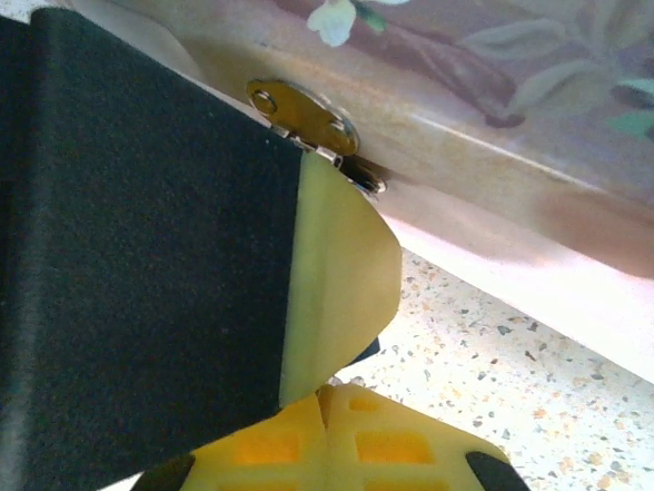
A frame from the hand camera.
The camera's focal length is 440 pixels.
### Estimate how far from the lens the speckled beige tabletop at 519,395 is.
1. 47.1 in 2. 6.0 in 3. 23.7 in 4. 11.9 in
2.

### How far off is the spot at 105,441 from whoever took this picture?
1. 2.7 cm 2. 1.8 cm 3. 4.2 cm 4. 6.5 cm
3.

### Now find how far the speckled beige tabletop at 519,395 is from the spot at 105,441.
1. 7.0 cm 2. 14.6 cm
2.

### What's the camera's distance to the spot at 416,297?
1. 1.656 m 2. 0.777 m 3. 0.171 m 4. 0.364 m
3.

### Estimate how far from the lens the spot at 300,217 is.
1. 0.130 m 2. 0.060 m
2.

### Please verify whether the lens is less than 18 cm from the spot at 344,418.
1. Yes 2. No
1.

